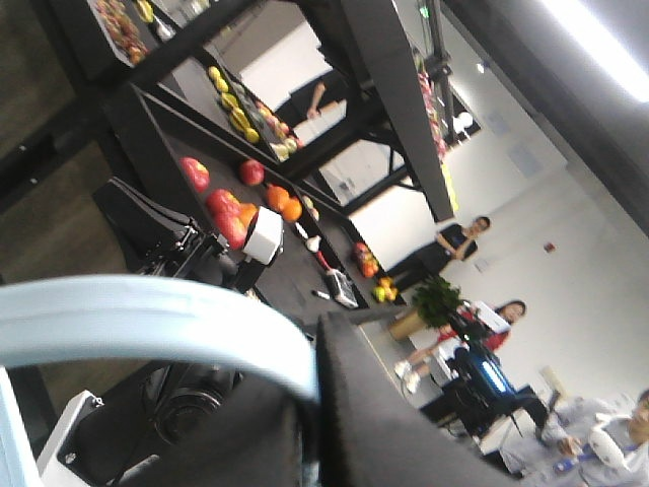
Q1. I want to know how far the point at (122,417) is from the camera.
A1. 42.8 cm

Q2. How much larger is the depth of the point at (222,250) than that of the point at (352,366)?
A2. 33.9 cm

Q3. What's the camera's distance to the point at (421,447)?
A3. 6.7 cm

